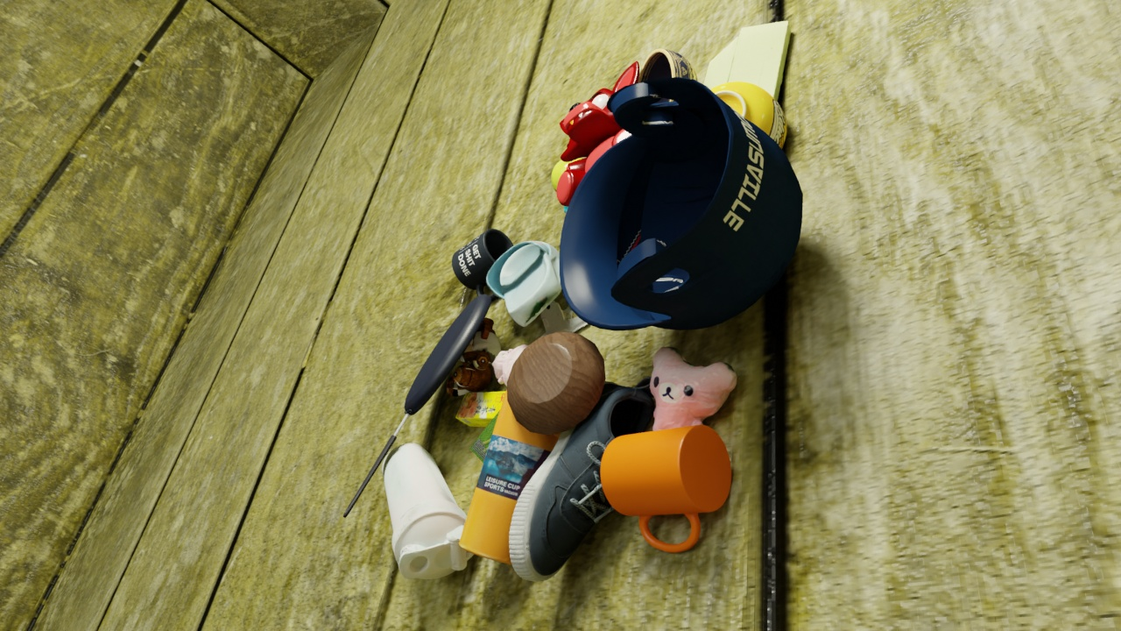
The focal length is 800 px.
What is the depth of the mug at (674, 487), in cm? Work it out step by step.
Opposite edges: (600, 480), (731, 480)
Actual size: about 12.2 cm
Size in the image = 731 - 600 = 131 px
Distance = focal length * actual size / size in the image = 800 * 12.2 / 131 = 74.5 cm
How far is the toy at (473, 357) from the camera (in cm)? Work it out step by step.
Opposite edges: (493, 321), (452, 396)
Actual size: about 12.1 cm
Size in the image = sqrt((493 - 452)^2 + (396 - 321)^2) = 85 px
Distance = focal length * actual size / size in the image = 800 * 12.1 / 85 = 113.9 cm
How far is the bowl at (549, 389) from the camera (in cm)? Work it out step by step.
Opposite edges: (555, 332), (555, 434)
Actual size: about 10.7 cm
Size in the image = 434 - 332 = 102 px
Distance = focal length * actual size / size in the image = 800 * 10.7 / 102 = 83.9 cm
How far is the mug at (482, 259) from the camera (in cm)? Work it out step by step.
Opposite edges: (497, 229), (461, 283)
Actual size: about 10.2 cm
Size in the image = sqrt((497 - 461)^2 + (283 - 229)^2) = 65 px
Distance = focal length * actual size / size in the image = 800 * 10.2 / 65 = 125.5 cm
